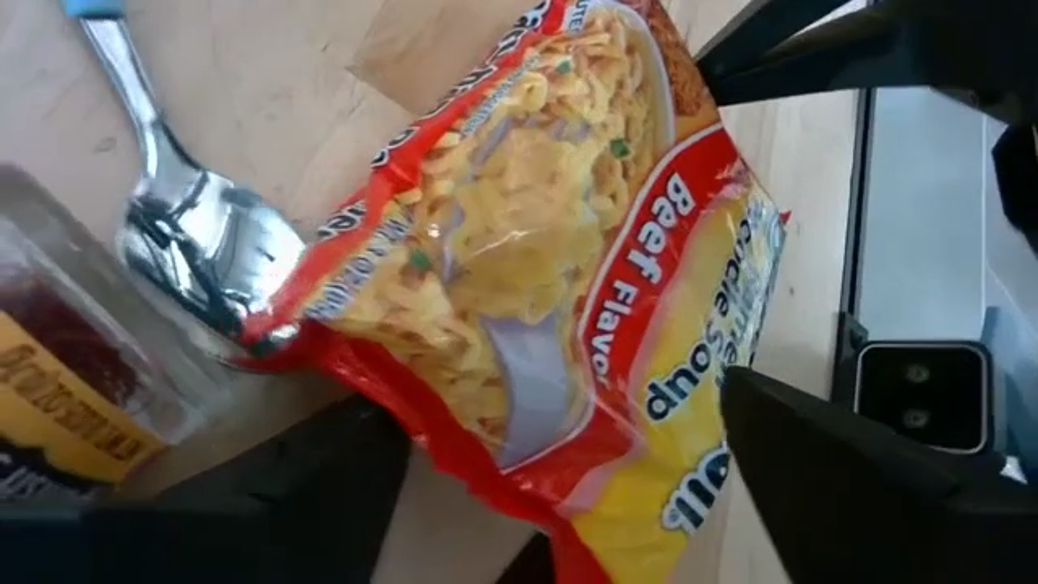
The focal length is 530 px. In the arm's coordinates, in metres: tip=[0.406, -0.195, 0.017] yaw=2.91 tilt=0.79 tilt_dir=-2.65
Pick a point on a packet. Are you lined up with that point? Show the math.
Packet: at (552, 278)
Where the gripper would land if lowered straight down: (572, 388)
Error right in the picture ~ -0.015 m
Error up in the picture ~ 0.020 m
Picture right, in the arm's axes = (cos(yaw), sin(yaw)) = (cos(2.91), sin(2.91)) = (-0.973, 0.230)
Picture up, in the arm's axes = (-sin(yaw), cos(yaw)) = (-0.230, -0.973)
Move = error right * picture right + error up * picture up = -0.015 * (-0.973, 0.230) + 0.020 * (-0.230, -0.973) = (0.010, -0.023) m
Goal = tip + move = (0.406, -0.195) + (0.010, -0.023) = (0.416, -0.218) m
Distance to move = sqrt(0.010**2 + (-0.023)**2) = 0.025 m
Lined up (within 0.02 m)? 0.025 >= 0.02, so no
